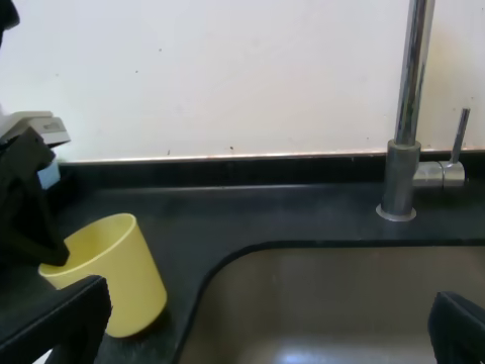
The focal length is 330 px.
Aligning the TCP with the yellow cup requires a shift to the left.
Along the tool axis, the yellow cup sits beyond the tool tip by 10.9 cm.
